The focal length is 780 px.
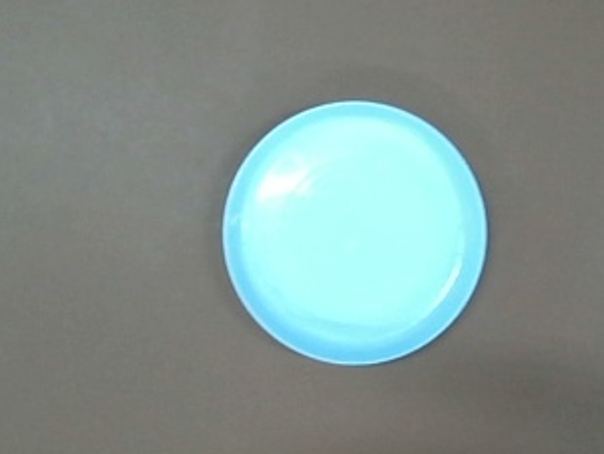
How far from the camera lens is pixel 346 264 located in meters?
0.57

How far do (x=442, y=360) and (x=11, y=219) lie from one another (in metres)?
0.33

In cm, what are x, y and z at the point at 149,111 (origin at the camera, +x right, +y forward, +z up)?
(-10.7, 58.4, 8.0)

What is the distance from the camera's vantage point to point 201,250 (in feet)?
1.90

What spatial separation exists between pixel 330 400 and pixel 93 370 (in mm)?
175

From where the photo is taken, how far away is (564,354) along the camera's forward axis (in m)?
0.56

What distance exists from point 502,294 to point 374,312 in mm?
97

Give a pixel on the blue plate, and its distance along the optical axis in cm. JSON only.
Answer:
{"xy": [356, 232], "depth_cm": 56.6}

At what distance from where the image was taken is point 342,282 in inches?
22.29

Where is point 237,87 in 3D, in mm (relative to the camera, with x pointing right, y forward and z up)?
(-44, 581, 98)

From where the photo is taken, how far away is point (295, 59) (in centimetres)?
57.9

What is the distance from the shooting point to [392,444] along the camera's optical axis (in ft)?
1.86

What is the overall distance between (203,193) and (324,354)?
145 millimetres

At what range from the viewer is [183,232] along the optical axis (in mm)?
580

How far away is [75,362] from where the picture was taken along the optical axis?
0.58 m
